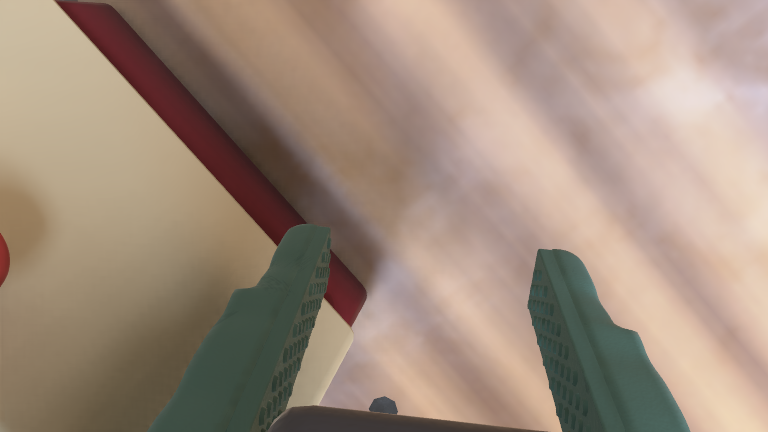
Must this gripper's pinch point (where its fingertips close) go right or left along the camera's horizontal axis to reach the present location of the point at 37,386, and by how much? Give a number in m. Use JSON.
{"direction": "left", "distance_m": 0.072}

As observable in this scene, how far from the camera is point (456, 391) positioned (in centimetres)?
25.6

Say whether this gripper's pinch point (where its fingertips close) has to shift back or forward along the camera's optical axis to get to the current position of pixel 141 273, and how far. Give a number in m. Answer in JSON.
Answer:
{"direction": "back", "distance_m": 0.021}

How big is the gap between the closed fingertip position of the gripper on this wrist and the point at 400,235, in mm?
75

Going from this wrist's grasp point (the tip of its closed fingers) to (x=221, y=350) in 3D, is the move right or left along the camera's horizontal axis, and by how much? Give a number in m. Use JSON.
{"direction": "left", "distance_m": 0.040}

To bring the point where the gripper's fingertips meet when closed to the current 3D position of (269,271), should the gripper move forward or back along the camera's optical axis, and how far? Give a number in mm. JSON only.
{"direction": "back", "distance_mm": 28}

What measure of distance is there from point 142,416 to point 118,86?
0.105 m

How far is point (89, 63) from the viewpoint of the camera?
0.185 m

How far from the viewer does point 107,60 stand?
0.193 meters

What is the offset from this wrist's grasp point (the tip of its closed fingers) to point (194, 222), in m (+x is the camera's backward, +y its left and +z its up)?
(-0.007, 0.064, 0.011)

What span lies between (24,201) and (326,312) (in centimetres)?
9.1

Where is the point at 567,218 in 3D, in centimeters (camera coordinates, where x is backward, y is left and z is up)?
(-22.8, -6.5, -0.1)

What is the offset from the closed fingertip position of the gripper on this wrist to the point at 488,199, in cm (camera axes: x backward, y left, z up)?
(-6.4, -2.6, 1.9)

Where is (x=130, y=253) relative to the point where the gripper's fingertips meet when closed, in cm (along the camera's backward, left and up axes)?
(1.9, 7.1, 0.4)

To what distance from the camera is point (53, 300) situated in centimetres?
12.4

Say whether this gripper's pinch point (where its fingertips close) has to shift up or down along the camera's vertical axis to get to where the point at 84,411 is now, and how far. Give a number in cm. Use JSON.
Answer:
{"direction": "down", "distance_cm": 2.2}

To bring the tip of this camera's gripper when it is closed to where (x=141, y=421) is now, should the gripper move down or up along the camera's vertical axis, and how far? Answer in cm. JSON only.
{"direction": "down", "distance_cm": 2.6}

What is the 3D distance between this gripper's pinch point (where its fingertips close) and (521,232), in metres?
0.076

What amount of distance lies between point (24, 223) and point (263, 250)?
0.238ft

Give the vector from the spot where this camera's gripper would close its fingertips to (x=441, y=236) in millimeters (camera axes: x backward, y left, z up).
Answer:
(-72, -9, 5)
